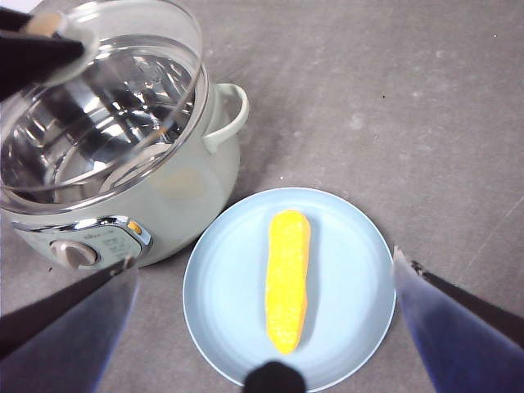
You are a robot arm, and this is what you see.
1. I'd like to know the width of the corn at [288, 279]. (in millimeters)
38 millimeters
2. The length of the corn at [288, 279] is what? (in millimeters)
132 millimeters
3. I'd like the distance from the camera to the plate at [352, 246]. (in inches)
14.7 inches
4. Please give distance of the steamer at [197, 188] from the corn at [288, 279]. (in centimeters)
12.1 centimeters
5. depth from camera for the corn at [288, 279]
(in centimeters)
33.2 centimeters
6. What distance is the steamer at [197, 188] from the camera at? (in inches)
13.9 inches
